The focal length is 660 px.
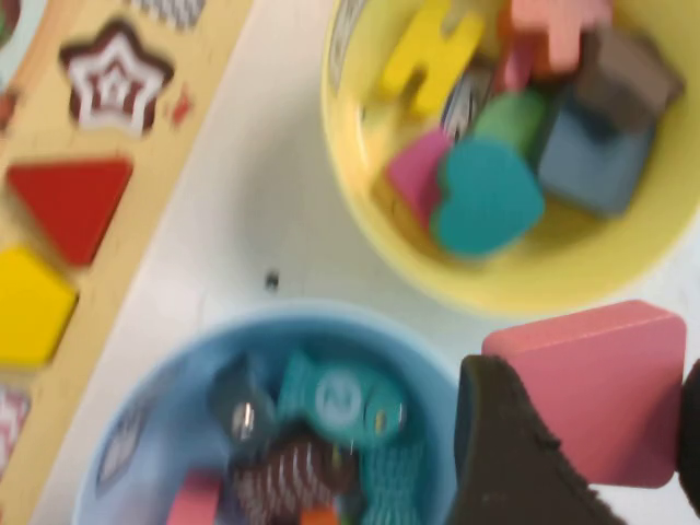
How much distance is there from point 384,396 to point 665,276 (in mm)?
112

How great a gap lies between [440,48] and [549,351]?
4.92 inches

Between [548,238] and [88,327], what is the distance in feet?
0.50

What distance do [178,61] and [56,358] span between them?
0.10 m

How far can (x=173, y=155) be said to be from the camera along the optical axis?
0.701 ft

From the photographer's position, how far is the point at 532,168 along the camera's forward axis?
20.5cm

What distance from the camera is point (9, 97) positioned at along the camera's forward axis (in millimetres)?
207

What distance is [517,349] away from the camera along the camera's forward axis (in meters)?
0.11

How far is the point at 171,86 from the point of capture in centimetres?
21.3

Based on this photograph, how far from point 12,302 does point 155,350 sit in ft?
0.14

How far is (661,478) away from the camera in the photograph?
0.12m

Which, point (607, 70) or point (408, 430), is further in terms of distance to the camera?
point (408, 430)

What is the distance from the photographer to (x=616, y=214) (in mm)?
207

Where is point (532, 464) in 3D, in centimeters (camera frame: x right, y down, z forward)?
(2.1, 2.3, 7.7)

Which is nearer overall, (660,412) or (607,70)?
(660,412)

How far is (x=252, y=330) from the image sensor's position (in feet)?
0.62

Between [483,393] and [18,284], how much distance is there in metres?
0.16

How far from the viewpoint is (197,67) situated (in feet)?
0.70

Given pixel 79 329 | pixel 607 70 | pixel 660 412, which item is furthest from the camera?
pixel 79 329

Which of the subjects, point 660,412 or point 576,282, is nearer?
point 660,412

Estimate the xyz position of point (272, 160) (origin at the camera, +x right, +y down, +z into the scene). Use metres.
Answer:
(-0.026, -0.036, 0.219)

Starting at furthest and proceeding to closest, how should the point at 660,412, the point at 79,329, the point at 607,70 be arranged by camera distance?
the point at 79,329 → the point at 607,70 → the point at 660,412

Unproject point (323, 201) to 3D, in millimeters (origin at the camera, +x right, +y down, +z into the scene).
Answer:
(-10, -22, 221)
